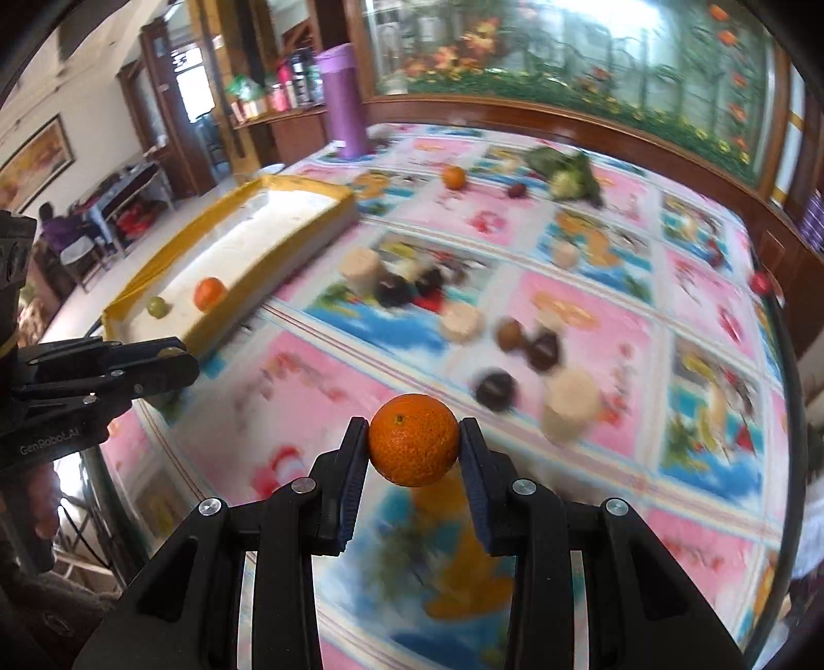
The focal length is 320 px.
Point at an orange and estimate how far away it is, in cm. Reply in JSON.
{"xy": [413, 433], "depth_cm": 10.3}
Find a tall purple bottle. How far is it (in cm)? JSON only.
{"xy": [353, 133], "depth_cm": 45.4}
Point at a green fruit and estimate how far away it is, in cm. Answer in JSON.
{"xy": [158, 308], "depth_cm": 26.9}
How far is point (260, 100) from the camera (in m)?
1.338
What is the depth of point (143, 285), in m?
0.285
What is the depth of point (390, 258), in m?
0.280
